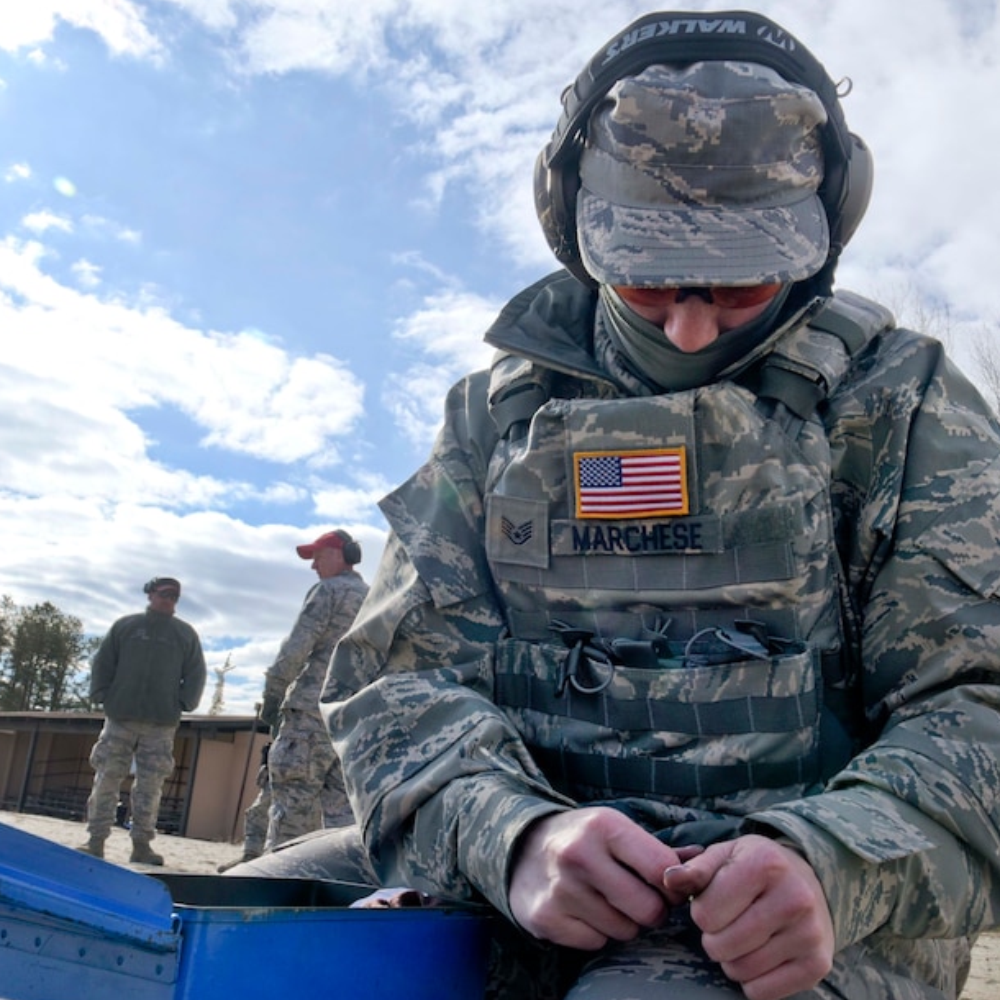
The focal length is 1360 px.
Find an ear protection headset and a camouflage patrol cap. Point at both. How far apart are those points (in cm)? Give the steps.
Ear protection headset: at (686, 51), depth: about 95.9 cm
Camouflage patrol cap: at (704, 177), depth: about 91.5 cm
Difference in the image plane: about 10.2 cm
Depth difference = 95.9 - 91.5 = 4.4 cm
Distance = sqrt(difference in the image plane^2 + depth difference^2) = sqrt(10.2^2 + 4.4^2) = 11.1 cm
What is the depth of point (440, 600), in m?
0.928
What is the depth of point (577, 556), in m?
0.917
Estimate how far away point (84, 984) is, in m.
0.659
